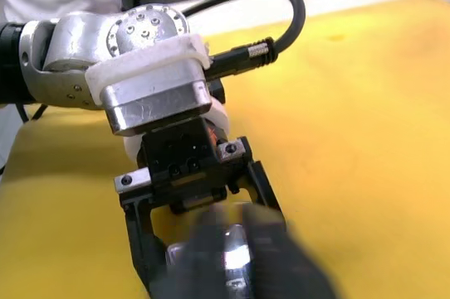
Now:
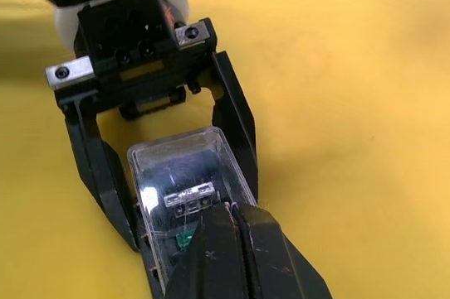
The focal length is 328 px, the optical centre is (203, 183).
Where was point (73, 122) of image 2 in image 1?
[131, 218]
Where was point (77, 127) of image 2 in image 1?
[134, 223]
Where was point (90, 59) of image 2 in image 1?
[149, 170]
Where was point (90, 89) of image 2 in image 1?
[147, 193]
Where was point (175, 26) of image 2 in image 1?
[218, 143]
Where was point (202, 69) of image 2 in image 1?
[240, 174]
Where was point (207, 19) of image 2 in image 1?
[244, 137]
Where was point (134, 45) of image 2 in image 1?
[184, 160]
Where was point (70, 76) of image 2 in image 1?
[133, 183]
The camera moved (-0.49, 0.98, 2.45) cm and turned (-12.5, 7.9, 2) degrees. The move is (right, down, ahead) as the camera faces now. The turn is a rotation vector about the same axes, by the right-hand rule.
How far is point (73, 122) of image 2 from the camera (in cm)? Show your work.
Match in image 1: (131, 218)
Lens distortion: small
With the camera's turn undone = (131, 218) rotated by (12.5, -7.9, -2) degrees = (82, 149)
Shift in y = 149 - 122 = 27 px
Pixels from centre = 149 - 183 = -34 px
Depth = (focal length × move down - pixels from centre × move ahead) / shift = (328 × 0.98 - (-34) × 2.45) / 27 = (321.44 - (-83.3)) / 27 = 404.74 / 27 = 15.0 cm
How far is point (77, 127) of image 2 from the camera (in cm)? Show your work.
Match in image 1: (134, 223)
Lens distortion: small
With the camera's turn undone = (134, 223) rotated by (12.5, -7.9, -2) degrees = (85, 154)
Shift in y = 154 - 127 = 27 px
Pixels from centre = 154 - 183 = -29 px
Depth = (focal length × move down - pixels from centre × move ahead) / shift = (328 × 0.98 - (-29) × 2.45) / 27 = (321.44 - (-71.05)) / 27 = 392.49 / 27 = 14.5 cm
